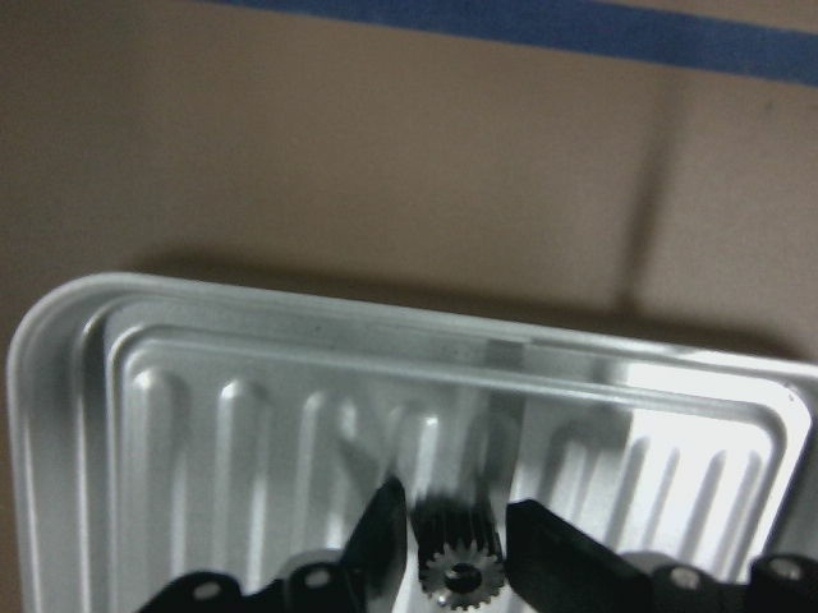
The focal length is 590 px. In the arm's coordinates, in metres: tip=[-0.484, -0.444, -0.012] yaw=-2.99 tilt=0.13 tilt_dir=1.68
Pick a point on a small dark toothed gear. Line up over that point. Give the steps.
Small dark toothed gear: at (458, 542)
Going straight down, the gripper lands at: (455, 520)
Offset right in the image ≈ -0.001 m
Offset up in the image ≈ 0.011 m (measured parallel to the ground, though from here the point appears below the landing spot)
Image right, in the arm's axes = (cos(yaw), sin(yaw)) = (cos(-2.99), sin(-2.99)) = (-0.989, -0.151)
Image up, in the arm's axes = (-sin(yaw), cos(yaw)) = (0.151, -0.989)
Move = offset right × image right + offset up × image up = -0.001 × (-0.989, -0.151) + 0.011 × (0.151, -0.989) = (0.003, -0.011) m
Goal = tip + move = (-0.484, -0.444) + (0.003, -0.011) = (-0.481, -0.455) m
Length of the move = √(0.003² + (-0.011)²) = 0.011 m
Lined up to begin with (within 0.02 m)? 0.011 < 0.02, so yes
